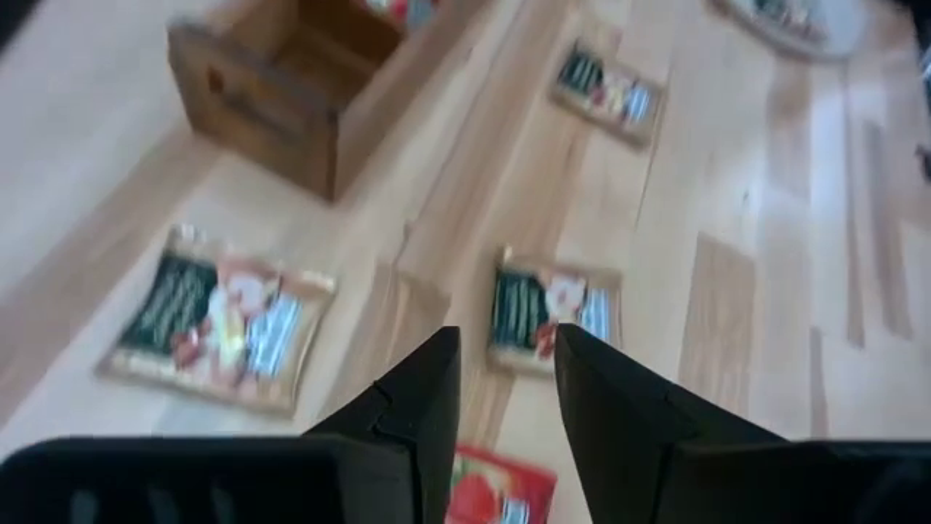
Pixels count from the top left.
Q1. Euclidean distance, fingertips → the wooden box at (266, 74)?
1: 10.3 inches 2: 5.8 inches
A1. 2

